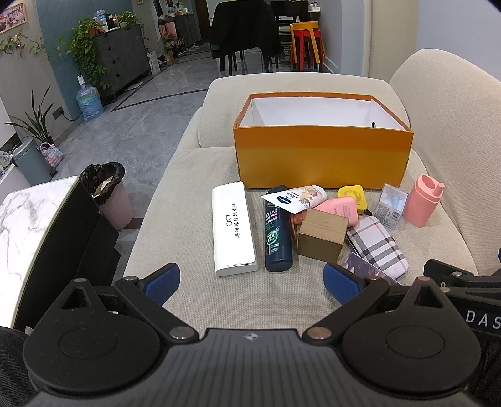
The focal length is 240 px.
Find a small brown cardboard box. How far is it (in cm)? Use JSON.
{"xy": [322, 231], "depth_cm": 27.2}
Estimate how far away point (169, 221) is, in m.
0.39
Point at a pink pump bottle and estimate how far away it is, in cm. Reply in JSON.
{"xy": [425, 195], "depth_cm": 27.7}
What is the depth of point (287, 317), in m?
0.26
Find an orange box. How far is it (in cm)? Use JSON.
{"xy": [293, 139], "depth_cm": 32.7}
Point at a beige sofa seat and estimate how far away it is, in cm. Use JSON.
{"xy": [176, 229], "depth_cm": 37.7}
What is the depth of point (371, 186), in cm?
36.4
